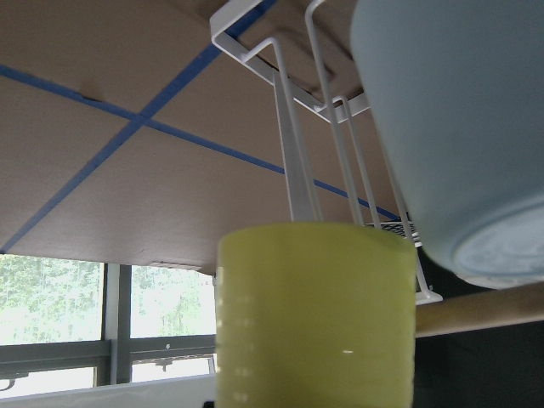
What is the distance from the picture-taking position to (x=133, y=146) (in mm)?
330

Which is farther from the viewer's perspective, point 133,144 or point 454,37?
point 133,144

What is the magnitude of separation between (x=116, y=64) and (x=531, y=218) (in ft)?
0.78

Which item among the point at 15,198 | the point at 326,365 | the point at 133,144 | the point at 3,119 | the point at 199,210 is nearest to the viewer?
the point at 326,365

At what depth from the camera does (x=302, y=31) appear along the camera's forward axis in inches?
9.14

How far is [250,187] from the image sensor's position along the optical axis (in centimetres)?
43.4

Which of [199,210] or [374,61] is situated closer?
[374,61]

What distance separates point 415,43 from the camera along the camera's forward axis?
0.10 meters

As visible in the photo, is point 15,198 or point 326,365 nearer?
point 326,365

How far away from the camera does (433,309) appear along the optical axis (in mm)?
165

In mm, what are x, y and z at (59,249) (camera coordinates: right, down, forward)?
(-302, 66, 556)

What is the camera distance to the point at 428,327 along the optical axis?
16.5cm

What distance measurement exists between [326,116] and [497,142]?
0.23 metres

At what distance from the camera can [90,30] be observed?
215 mm

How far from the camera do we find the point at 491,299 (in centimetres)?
15.2

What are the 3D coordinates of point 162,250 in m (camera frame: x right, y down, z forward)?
(-0.173, 0.075, 0.618)

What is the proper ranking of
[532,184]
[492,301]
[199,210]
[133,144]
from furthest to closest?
[199,210] → [133,144] → [492,301] → [532,184]

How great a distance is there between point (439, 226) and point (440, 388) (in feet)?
1.99

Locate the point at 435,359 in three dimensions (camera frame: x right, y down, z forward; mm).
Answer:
(249, 241, 602)

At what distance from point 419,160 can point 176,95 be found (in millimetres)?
216

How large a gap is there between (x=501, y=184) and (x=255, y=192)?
37.6 cm

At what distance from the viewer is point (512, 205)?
0.260 feet
